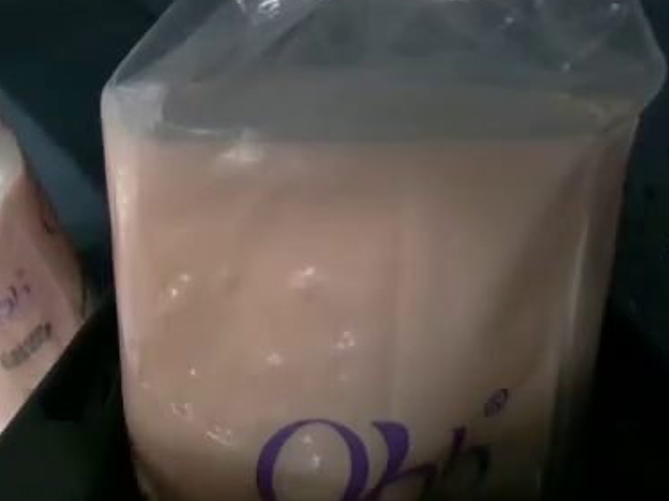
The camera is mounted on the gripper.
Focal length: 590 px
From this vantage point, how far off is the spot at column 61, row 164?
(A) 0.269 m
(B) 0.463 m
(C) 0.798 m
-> (B) 0.463 m
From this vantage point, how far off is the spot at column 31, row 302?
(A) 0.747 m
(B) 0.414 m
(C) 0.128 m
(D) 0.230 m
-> (D) 0.230 m
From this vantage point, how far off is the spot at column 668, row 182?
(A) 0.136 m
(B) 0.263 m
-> (B) 0.263 m
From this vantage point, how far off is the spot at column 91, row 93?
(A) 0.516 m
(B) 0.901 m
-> (A) 0.516 m
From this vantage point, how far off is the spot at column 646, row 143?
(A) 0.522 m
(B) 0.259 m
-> (B) 0.259 m
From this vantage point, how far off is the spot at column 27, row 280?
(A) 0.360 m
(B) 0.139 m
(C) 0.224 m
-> (C) 0.224 m
